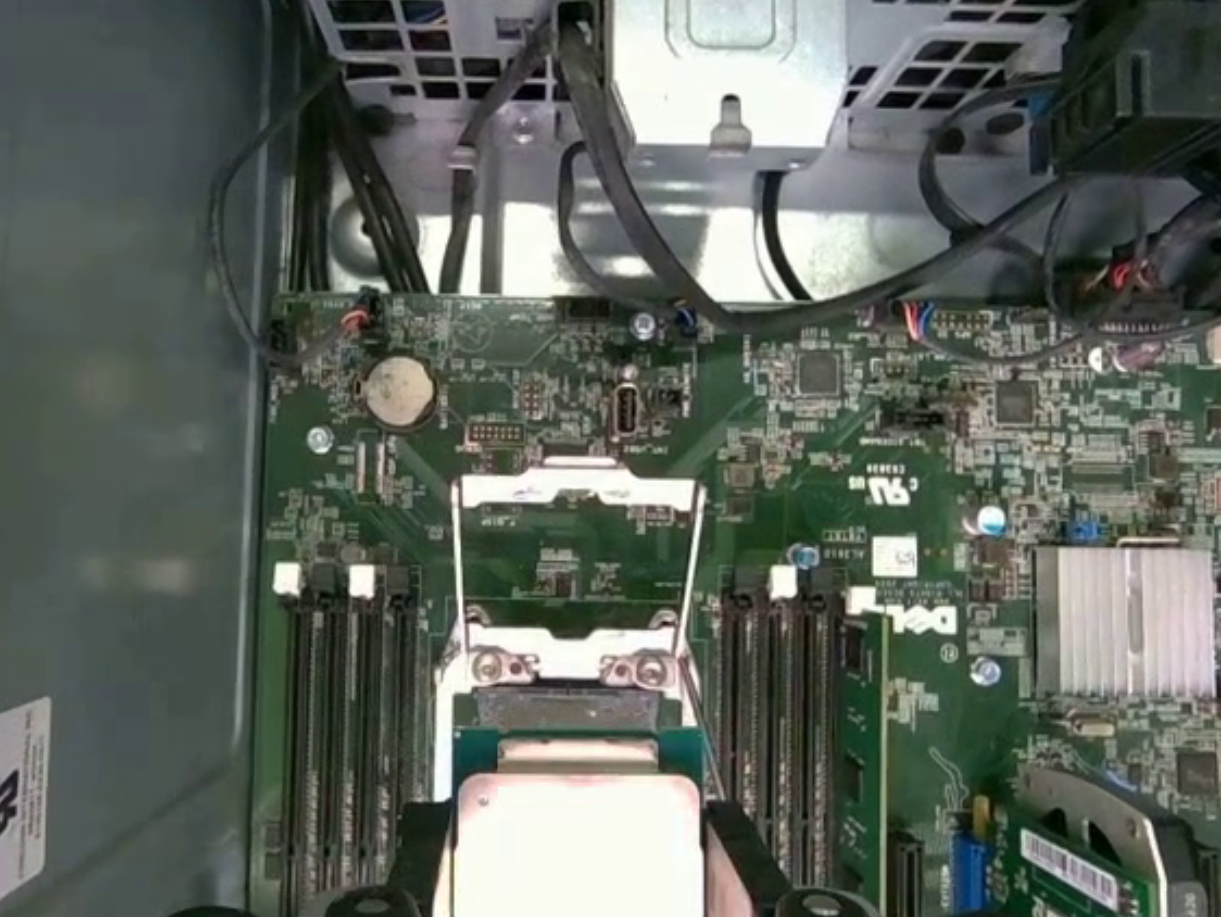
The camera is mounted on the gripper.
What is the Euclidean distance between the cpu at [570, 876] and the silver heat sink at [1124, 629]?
~0.185 meters.
